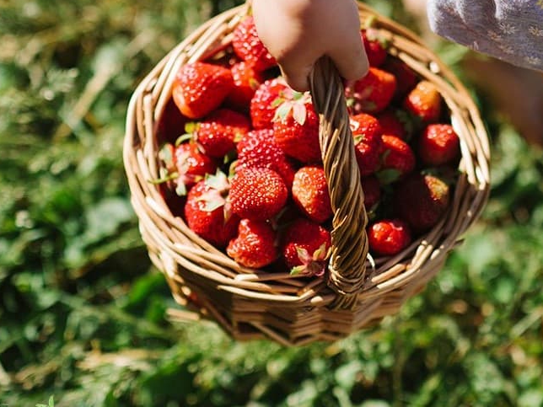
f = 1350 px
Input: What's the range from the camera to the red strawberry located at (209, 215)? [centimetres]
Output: 86.1 centimetres.
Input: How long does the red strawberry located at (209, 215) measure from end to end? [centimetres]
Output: 4.3 centimetres.
